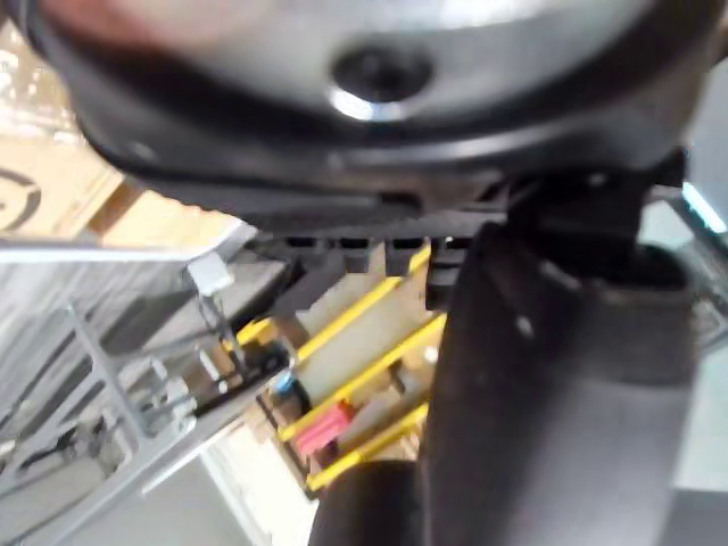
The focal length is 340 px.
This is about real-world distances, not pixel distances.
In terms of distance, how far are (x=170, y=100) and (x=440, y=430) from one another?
68 millimetres

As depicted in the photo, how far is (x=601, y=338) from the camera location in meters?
0.043

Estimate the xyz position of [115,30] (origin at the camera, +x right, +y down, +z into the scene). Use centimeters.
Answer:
(-3.1, -3.0, 3.9)

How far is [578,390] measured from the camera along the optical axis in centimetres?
4.3

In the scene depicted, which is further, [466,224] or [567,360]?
[466,224]

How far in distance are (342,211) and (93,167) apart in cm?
43.1

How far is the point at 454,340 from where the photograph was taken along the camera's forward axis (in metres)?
0.062

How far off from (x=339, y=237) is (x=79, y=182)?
0.408m

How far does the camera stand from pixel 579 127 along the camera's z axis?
0.046 meters

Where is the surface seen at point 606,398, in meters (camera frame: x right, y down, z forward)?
(0.029, 0.013, 0.043)

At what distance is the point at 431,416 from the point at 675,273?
4.8 centimetres

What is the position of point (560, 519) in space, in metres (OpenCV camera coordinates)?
(0.026, 0.032, 0.048)

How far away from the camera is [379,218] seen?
0.207 feet

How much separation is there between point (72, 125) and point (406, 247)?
0.366 meters

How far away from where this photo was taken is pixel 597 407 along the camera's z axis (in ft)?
0.142

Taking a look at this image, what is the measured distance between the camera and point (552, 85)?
4.4cm

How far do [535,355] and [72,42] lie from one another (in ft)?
0.226

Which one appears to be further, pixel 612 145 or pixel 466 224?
pixel 466 224

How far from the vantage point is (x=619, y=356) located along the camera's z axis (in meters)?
0.043

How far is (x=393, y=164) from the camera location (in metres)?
0.051

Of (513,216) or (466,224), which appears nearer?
(513,216)
